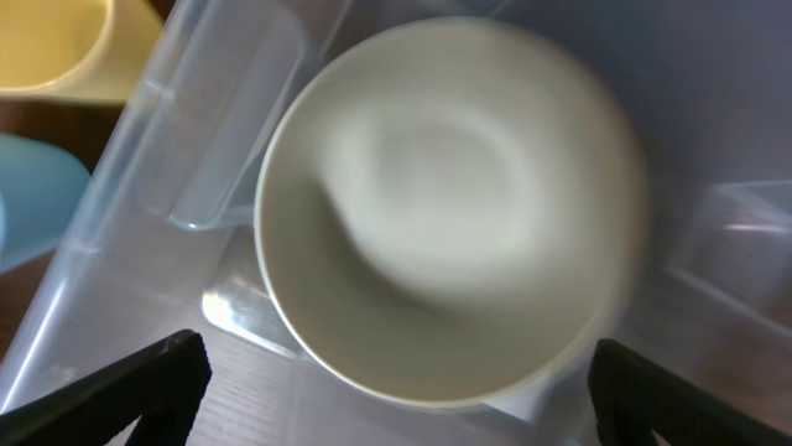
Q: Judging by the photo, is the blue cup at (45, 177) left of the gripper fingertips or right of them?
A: Left
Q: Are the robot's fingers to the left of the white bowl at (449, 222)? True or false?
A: True
